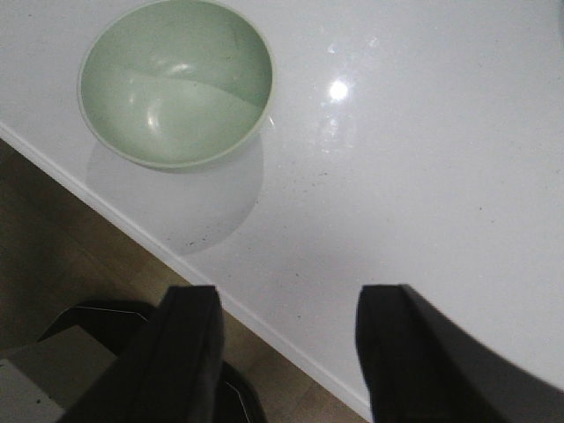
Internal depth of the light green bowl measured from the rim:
0.053 meters
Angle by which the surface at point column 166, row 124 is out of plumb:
84 deg
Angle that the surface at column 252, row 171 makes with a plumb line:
90 deg
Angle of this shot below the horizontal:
73 deg
